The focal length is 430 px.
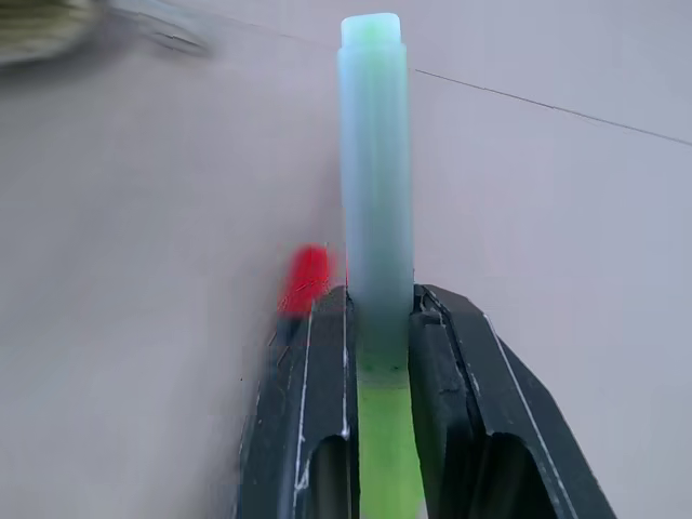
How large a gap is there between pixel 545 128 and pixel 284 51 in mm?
159

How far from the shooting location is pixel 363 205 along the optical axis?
0.083m

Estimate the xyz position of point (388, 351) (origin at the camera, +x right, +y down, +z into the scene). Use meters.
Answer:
(0.010, 0.018, 0.085)

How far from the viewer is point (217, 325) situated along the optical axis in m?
0.174

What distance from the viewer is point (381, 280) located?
0.277ft

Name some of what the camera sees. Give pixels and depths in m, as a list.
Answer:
- green marker [375, 163]: 0.081 m

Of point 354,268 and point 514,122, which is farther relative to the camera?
point 514,122

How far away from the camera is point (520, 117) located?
241 mm

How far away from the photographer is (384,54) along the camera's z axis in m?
0.079

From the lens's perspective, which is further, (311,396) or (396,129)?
(396,129)

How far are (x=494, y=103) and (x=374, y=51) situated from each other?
7.58 inches

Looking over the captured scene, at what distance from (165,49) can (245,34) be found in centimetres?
4.8

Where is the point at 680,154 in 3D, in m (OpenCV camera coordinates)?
(0.193, -0.061, 0.236)

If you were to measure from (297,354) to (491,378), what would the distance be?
0.096 ft

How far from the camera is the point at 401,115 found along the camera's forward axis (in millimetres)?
82

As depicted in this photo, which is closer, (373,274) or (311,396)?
(311,396)

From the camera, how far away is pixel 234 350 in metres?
0.170

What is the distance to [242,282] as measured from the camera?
0.184 metres
